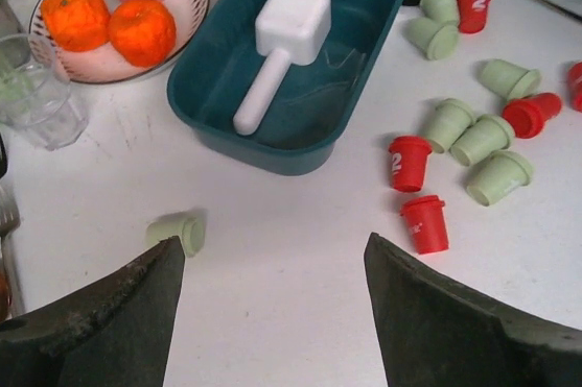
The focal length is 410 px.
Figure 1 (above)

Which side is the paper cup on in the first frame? Right
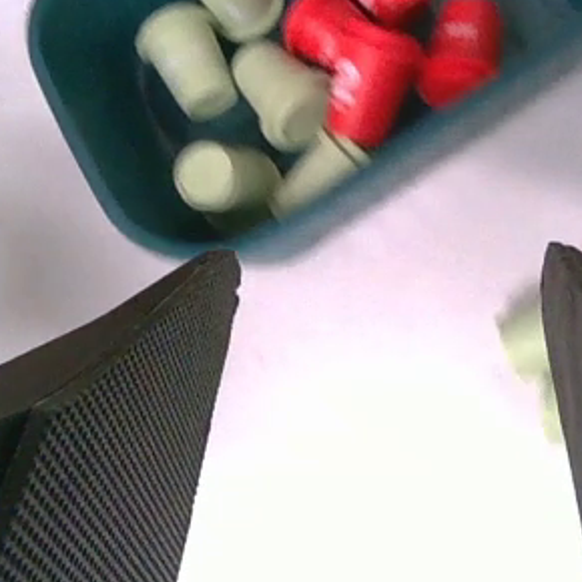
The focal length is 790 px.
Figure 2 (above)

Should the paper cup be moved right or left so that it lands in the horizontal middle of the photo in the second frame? Right
